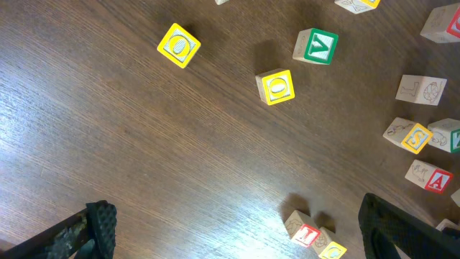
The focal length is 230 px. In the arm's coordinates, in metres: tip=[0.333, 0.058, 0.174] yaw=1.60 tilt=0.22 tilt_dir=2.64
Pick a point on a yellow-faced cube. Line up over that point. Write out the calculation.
Yellow-faced cube: pixel (180, 45)
Where the gripper would land: (212, 117)
Gap right in the image: about -0.030 m
Gap up in the image: about 0.076 m
Image right, in the arm's axes = (cos(yaw), sin(yaw)) = (cos(1.60), sin(1.60)) = (-0.029, 1.000)
Image up, in the arm's axes = (-sin(yaw), cos(yaw)) = (-1.000, -0.029)
Move = gap right * image right + gap up * image up = -0.030 * (-0.029, 1.000) + 0.076 * (-1.000, -0.029) = (-0.075, -0.032) m
Goal = tip + move = (0.333, 0.058) + (-0.075, -0.032) = (0.258, 0.026) m
Distance to move = sqrt((-0.075)^2 + (-0.032)^2) = 0.082 m
Lined up to begin with (within 0.02 m)? 0.082 >= 0.02, so no
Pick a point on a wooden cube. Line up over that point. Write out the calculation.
Wooden cube: pixel (406, 133)
Where the gripper would land: (212, 117)
Gap right in the image: about 0.232 m
Gap up in the image: about -0.017 m
Image right, in the arm's axes = (cos(yaw), sin(yaw)) = (cos(1.60), sin(1.60)) = (-0.029, 1.000)
Image up, in the arm's axes = (-sin(yaw), cos(yaw)) = (-1.000, -0.029)
Move = gap right * image right + gap up * image up = 0.232 * (-0.029, 1.000) + (-0.017) * (-1.000, -0.029) = (0.010, 0.232) m
Goal = tip + move = (0.333, 0.058) + (0.010, 0.232) = (0.343, 0.290) m
Distance to move = sqrt(0.010^2 + 0.232^2) = 0.232 m
Lined up to begin with (within 0.02 m)? 0.232 >= 0.02, so no
